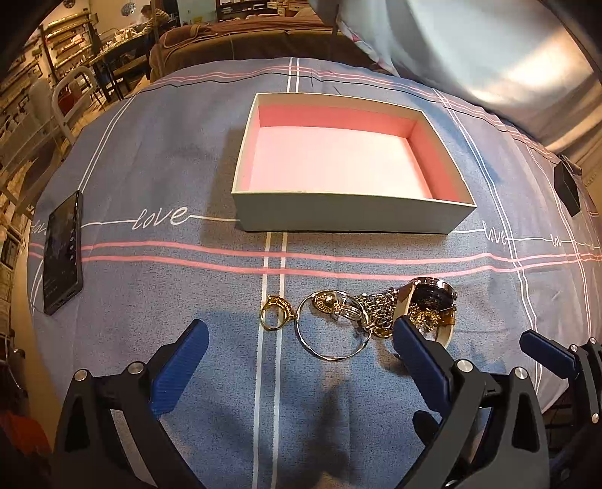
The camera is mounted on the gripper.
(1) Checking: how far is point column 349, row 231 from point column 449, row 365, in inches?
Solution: 5.6
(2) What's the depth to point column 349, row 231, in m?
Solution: 0.195
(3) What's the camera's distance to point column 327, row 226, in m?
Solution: 0.184
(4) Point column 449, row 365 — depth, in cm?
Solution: 6.6
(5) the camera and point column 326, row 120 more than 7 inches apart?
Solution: Yes
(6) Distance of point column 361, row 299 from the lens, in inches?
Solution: 6.6
